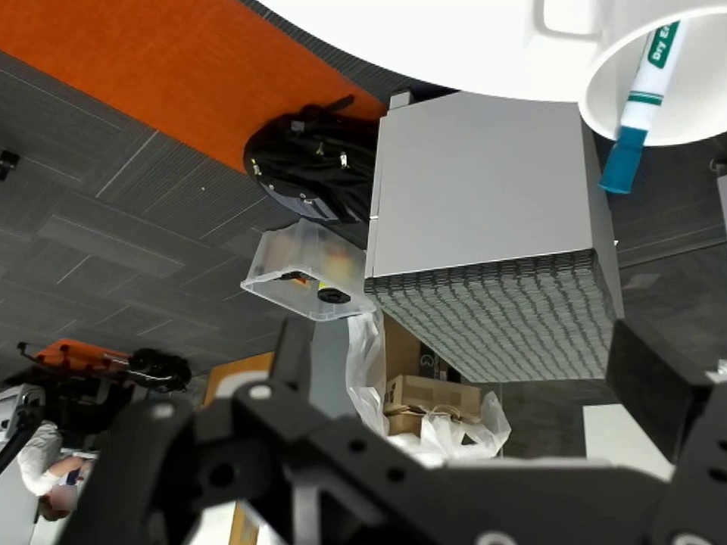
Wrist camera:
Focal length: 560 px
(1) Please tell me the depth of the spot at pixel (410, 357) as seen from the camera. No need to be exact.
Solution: Roughly 2.3 metres
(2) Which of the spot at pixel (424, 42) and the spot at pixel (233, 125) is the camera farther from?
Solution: The spot at pixel (233, 125)
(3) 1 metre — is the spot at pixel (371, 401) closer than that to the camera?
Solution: No
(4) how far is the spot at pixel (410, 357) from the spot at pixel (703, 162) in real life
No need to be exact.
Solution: Roughly 1.2 metres
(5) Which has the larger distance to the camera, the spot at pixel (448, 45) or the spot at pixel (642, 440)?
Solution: The spot at pixel (642, 440)
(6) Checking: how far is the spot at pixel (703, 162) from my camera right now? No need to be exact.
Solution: Roughly 1.6 metres
